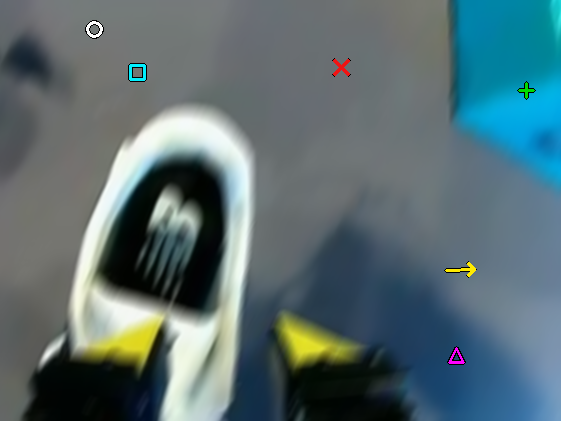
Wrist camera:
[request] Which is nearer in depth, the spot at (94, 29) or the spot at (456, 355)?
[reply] the spot at (94, 29)
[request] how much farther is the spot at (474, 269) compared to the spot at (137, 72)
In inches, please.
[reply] about 4.0 inches
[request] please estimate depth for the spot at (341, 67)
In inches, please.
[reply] about 11.6 inches
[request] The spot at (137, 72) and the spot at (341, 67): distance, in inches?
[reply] about 6.4 inches
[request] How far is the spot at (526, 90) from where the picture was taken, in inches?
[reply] about 9.9 inches
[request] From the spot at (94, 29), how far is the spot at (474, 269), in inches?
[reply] about 15.6 inches
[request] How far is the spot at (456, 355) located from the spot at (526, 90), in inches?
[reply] about 9.9 inches
